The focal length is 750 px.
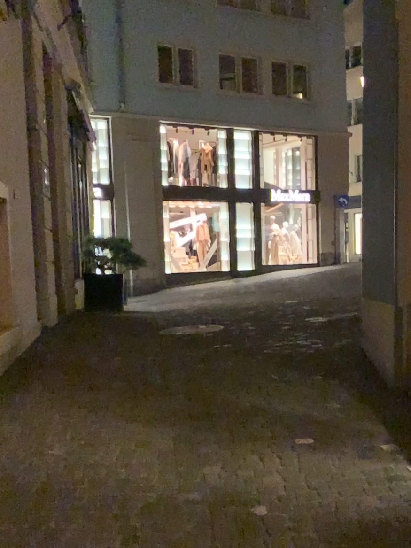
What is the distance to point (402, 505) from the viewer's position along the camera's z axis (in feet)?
10.6

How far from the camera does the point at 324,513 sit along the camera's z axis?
10.5 ft

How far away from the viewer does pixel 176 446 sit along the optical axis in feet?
13.7

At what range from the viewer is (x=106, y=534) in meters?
3.06

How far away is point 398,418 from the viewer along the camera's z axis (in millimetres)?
4486

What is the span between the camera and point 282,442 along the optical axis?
4.17 metres

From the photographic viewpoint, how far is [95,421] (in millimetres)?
4627

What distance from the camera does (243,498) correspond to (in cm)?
341
